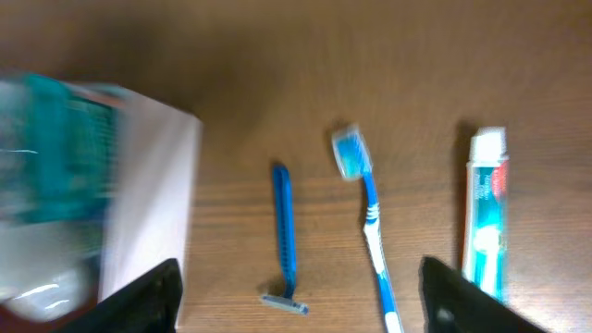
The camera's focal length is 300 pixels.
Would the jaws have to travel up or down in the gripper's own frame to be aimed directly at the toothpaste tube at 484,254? Down
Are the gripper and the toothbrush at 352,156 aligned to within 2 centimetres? No
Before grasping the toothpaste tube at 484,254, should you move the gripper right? Yes
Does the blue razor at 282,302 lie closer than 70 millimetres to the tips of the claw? No
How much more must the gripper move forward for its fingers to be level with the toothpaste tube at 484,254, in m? Around 0.092 metres
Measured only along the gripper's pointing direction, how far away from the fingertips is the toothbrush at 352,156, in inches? Around 5.5 inches
